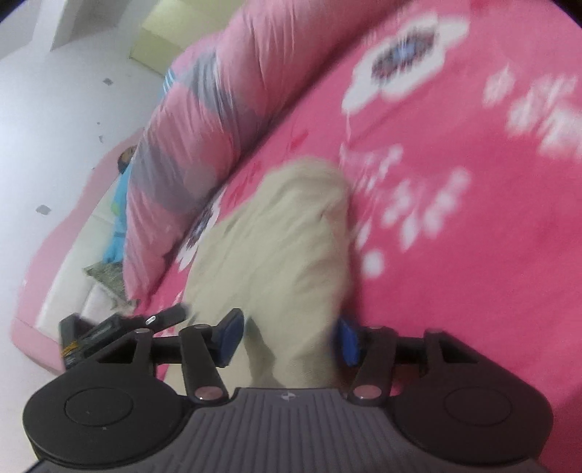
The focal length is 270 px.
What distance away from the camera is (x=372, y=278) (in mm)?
162

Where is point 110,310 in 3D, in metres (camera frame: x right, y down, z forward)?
(-0.746, 0.255, 0.934)

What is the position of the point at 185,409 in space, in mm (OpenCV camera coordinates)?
(-24, 37, 52)

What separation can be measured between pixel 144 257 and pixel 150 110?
1517mm

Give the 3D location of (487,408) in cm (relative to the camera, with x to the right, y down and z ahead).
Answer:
(4.7, 3.7, 4.2)

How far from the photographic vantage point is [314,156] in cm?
34.5

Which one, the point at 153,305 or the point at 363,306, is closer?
the point at 363,306

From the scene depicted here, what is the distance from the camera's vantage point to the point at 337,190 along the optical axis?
18.8cm

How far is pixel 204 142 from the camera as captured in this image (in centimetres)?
57.0

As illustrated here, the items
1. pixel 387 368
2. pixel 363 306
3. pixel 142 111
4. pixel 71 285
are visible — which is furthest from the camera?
pixel 142 111

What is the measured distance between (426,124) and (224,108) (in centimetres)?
46.7

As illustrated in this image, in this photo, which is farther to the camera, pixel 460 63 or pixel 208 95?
pixel 208 95

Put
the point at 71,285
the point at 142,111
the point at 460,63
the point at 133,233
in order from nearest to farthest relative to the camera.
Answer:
the point at 460,63
the point at 133,233
the point at 71,285
the point at 142,111

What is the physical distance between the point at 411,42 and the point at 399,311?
0.390 metres

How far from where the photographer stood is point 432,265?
130mm

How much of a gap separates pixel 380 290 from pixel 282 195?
0.099 meters

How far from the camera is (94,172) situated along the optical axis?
1.192 m

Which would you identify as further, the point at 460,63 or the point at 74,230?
the point at 74,230

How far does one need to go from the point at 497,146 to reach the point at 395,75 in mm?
223

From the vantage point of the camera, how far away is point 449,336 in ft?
0.254

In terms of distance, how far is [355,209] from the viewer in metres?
0.203

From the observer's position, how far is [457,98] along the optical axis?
6.71 inches

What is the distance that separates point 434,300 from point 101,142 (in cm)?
182.8
